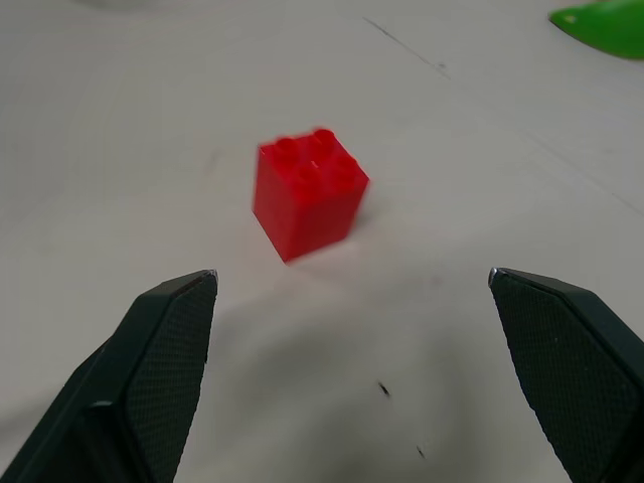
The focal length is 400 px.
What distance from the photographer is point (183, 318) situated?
7.8 centimetres

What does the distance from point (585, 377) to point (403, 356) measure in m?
0.07

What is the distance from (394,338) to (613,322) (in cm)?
7.7

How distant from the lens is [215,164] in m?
0.17

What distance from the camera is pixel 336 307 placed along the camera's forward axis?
0.476 feet

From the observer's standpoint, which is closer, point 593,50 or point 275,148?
point 275,148

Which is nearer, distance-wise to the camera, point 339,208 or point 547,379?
point 547,379

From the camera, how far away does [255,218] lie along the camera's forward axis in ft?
0.54

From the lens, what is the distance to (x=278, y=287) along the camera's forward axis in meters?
0.15

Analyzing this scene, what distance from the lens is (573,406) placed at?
0.07 m

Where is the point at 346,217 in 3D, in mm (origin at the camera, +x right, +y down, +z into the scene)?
(11, -8, 148)

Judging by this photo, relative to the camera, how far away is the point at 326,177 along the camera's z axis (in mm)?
134

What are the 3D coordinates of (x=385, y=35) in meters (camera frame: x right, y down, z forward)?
(0.049, -0.147, 0.285)

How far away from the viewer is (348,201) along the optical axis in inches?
5.47

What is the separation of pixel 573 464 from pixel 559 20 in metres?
0.42

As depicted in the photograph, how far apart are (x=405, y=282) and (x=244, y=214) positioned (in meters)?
0.07

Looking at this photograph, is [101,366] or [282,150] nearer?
[101,366]

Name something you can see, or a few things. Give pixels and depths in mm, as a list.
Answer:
- red cube (307, 193): 130 mm
